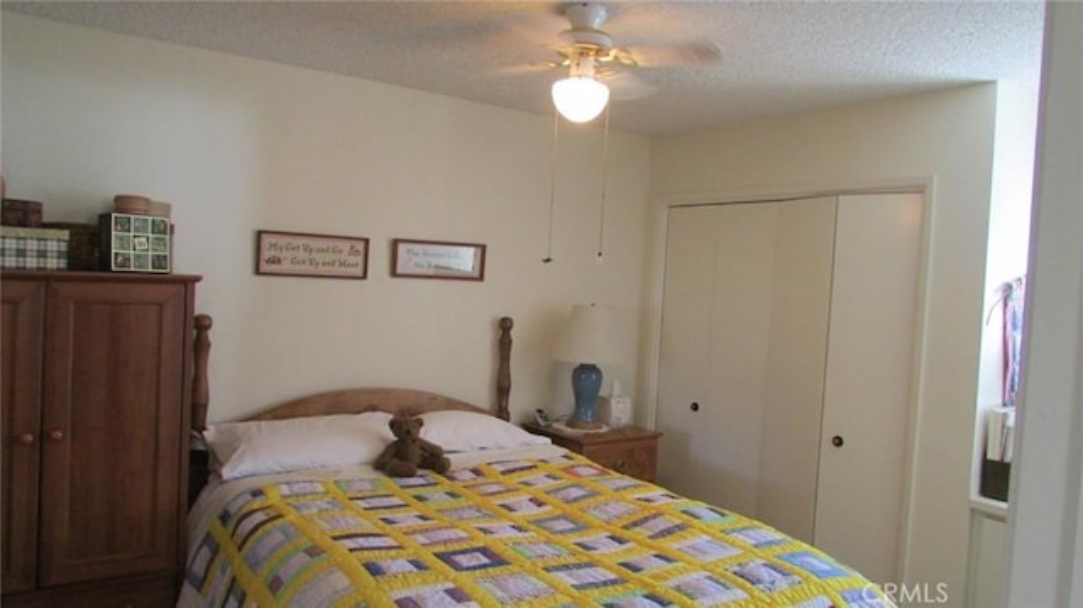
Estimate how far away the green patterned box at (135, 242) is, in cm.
262.9
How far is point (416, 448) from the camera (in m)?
2.994
